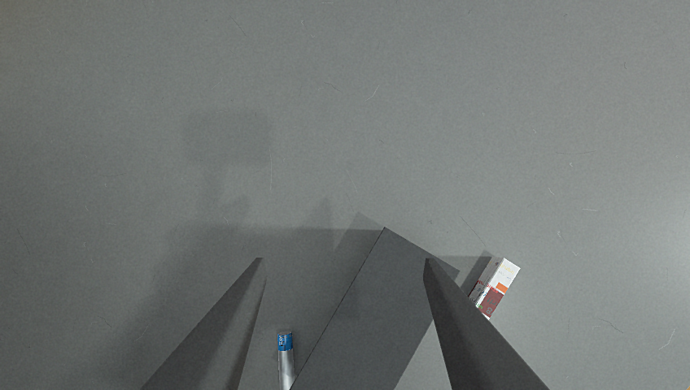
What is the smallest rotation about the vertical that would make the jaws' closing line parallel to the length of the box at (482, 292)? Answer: 56 degrees
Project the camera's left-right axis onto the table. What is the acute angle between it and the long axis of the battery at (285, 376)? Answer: 85 degrees
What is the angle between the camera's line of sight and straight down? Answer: 11 degrees
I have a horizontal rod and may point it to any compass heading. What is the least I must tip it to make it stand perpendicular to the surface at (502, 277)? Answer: 90 degrees
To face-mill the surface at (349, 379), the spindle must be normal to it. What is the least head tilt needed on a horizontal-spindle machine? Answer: 90 degrees
